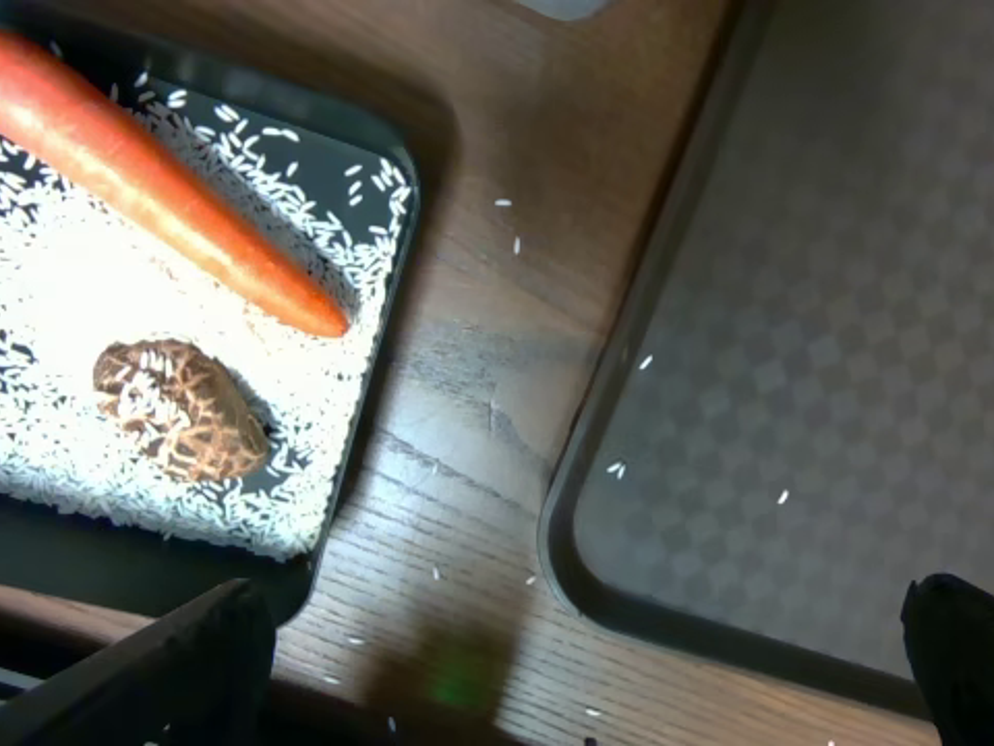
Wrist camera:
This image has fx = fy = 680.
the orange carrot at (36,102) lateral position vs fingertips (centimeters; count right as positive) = -17
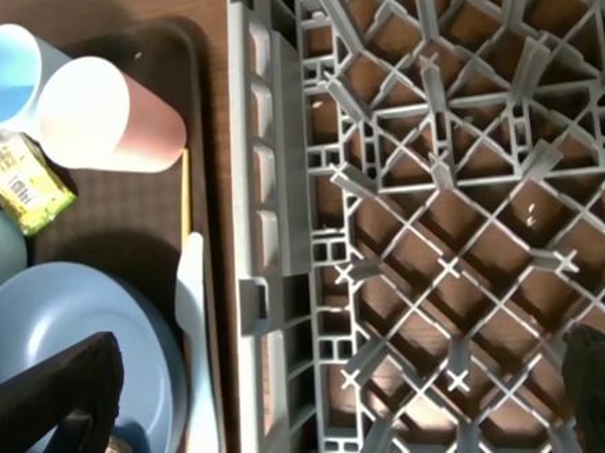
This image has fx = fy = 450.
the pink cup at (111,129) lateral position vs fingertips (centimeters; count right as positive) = -16
